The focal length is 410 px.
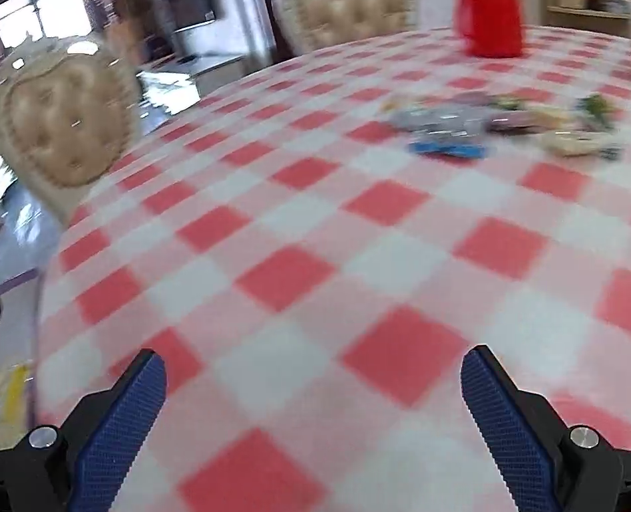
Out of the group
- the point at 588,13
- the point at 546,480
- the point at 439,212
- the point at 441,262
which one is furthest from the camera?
the point at 588,13

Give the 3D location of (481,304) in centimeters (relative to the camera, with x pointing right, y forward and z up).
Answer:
(10.2, 23.6, -3.0)

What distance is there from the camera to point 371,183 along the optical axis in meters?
0.38

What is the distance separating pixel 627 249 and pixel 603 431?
152 mm

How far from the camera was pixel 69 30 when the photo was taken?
3905 millimetres

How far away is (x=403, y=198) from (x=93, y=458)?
317 mm

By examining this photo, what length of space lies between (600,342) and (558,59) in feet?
2.23

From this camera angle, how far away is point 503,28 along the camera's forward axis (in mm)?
628

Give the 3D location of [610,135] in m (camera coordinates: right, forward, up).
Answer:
(0.341, 0.368, 0.136)

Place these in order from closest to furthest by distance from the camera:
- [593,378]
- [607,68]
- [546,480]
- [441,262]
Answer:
[546,480] → [593,378] → [441,262] → [607,68]

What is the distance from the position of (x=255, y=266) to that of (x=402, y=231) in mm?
115

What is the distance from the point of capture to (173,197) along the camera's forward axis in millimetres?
443

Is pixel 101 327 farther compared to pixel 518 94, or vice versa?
pixel 518 94

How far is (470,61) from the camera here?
667 mm

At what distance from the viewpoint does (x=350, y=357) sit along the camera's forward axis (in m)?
0.23

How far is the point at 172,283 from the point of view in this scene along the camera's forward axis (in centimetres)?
31.6

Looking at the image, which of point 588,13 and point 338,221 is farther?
point 588,13

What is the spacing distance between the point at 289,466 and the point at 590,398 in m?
0.16

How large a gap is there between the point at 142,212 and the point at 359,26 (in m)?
1.22

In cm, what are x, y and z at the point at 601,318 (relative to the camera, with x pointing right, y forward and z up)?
(17.3, 20.3, -3.9)

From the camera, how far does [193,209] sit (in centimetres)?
41.0

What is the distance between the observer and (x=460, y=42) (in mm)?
809

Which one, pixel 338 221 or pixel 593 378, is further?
pixel 338 221
